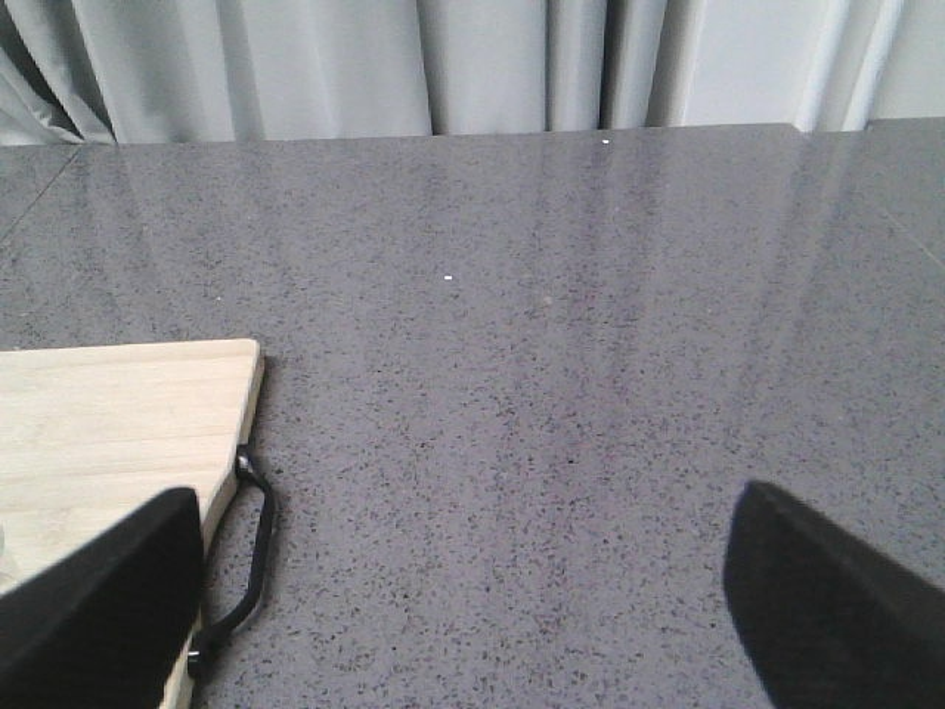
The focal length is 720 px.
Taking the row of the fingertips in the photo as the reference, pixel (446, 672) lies below it.
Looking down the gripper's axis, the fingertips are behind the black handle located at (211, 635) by 0.13 m.
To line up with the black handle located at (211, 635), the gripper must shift left.
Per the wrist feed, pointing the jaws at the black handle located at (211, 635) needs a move down.
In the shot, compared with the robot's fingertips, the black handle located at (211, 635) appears lower.
